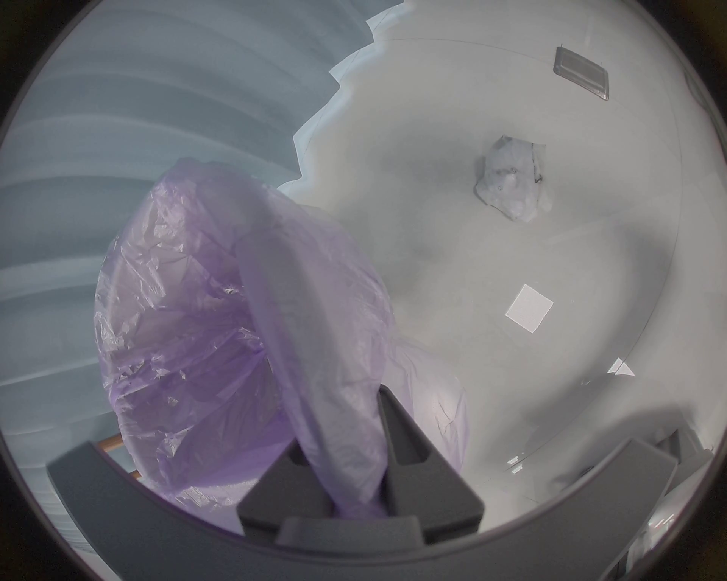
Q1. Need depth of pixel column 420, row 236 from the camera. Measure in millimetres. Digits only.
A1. 318

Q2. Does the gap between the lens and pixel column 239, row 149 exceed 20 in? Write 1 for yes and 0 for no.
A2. 0

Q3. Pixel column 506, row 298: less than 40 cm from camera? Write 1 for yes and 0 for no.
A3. 1

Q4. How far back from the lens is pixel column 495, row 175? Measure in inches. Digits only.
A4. 8.2

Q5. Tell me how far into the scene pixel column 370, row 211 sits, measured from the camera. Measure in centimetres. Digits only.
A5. 35.8

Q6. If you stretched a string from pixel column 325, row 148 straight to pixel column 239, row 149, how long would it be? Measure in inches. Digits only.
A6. 7.9

